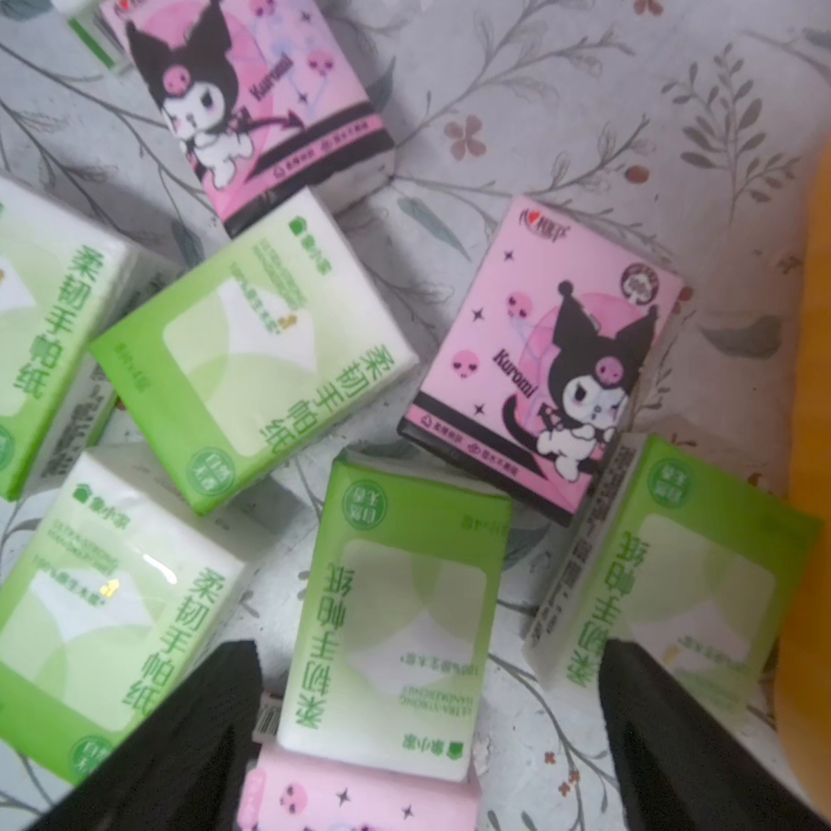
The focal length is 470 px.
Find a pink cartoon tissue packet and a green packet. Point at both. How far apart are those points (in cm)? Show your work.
Pink cartoon tissue packet: at (523, 399), depth ≈ 12.5 cm
Green packet: at (380, 705), depth ≈ 12.4 cm
Difference in the image plane ≈ 8.5 cm
Depth difference = 12.5 - 12.4 = 0.1 cm
Total distance = sqrt(difference in the image plane^2 + depth difference^2) = sqrt(8.5^2 + 0.1^2) = 8.5 cm
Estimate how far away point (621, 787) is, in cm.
9.1
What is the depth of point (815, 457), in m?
0.136
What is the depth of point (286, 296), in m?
0.124
